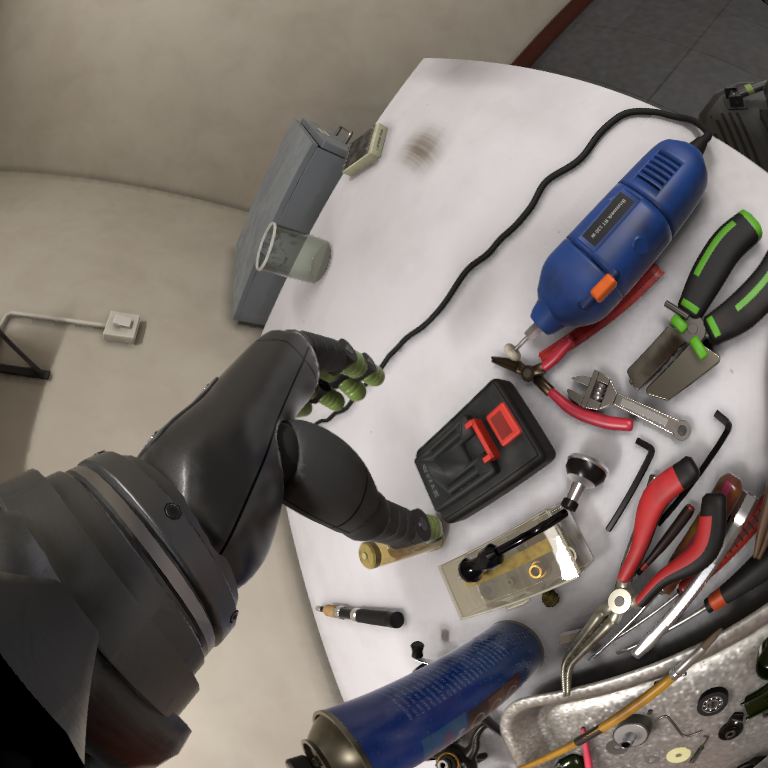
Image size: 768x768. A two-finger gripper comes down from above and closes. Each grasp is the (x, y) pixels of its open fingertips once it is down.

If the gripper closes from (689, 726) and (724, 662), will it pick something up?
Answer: Yes

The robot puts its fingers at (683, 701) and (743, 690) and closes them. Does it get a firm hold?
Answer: No

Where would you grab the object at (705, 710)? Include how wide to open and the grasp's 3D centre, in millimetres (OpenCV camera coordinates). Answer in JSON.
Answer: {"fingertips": [[699, 723], [728, 668]], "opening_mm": 52, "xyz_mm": [210, 199, 58]}

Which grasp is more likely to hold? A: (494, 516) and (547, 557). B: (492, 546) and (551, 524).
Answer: A

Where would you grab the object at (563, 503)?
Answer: [[511, 501], [552, 565]]

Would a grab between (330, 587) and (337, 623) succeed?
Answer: No

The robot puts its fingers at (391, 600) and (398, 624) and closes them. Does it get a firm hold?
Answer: No

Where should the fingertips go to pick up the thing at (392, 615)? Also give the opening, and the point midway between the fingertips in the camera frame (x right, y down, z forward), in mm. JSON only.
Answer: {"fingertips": [[357, 599], [364, 626]], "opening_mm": 38, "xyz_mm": [-29, 290, 351]}

